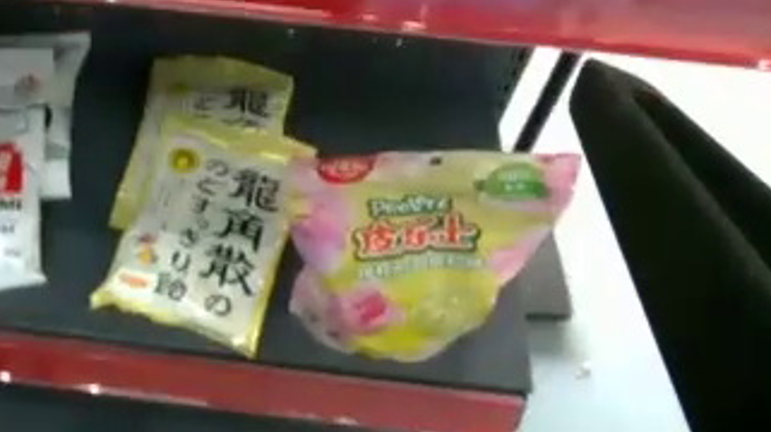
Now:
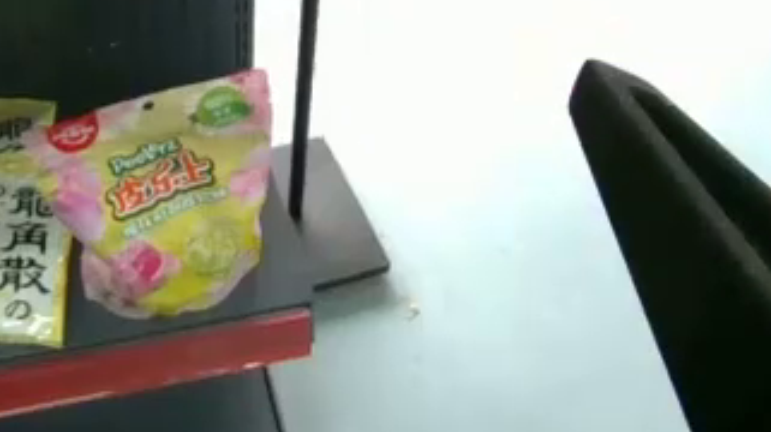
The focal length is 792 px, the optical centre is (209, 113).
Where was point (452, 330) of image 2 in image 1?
[626, 409]
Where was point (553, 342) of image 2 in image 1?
out of view
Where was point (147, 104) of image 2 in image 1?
[435, 159]
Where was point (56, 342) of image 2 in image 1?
[249, 350]
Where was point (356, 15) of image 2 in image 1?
hidden
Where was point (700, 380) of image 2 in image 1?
on the gripper
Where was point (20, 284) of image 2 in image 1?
[226, 278]
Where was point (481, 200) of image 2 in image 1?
hidden
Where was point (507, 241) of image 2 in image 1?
hidden
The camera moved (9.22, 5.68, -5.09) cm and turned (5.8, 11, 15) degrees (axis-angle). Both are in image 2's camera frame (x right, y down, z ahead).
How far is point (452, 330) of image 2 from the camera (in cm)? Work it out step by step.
Match in image 1: (626, 409)
Lens distortion: small
Corrected for the turn = (626, 409) rotated by (-5.8, -11, -15) degrees = (527, 378)
Disparity in x = 527 − 452 = 75 px
Pixels from centre = 527 − 209 = 318 px
Depth = (focal length × move right − pixels from centre × move ahead) / disparity = (792 × 9.22 − 318 × (-5.09)) / 75 = (7302.24 − (-1618.62)) / 75 = 8920.86 / 75 = 118.9 cm
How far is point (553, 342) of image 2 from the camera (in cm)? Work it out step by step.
Match in image 1: out of view, so can't triangulate
Estimated depth ≈ 116.9 cm
